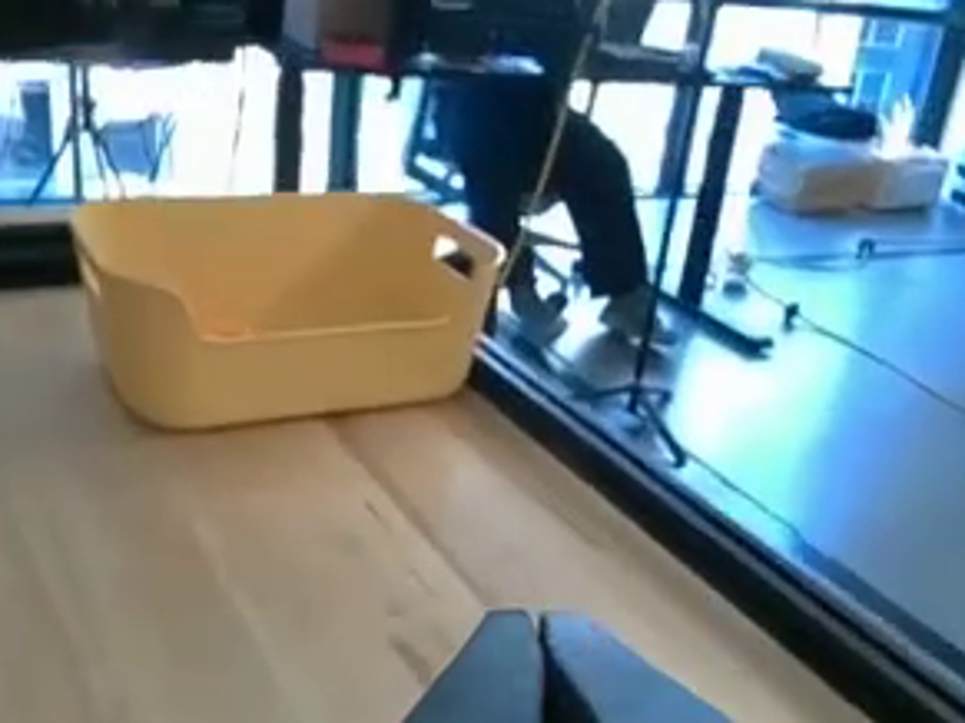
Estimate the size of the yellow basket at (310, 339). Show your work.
Real size: about 19.2 cm
Edge pixels: (89, 315), (487, 305)
Size in pixels = sqrt((487 - 89)^2 + (315 - 305)^2) = 398 px
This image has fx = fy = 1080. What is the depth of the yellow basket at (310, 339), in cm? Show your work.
Distance from the camera = focal length * real size / size in pixels = 1080 * 19.2 / 398 = 52.1 cm
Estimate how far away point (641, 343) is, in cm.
308.3
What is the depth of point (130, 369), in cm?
50.0
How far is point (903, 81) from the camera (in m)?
4.817
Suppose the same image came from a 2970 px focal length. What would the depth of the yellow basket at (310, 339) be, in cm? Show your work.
Distance from the camera = focal length * real size / size in pixels = 2970 * 19.2 / 398 = 143.3 cm
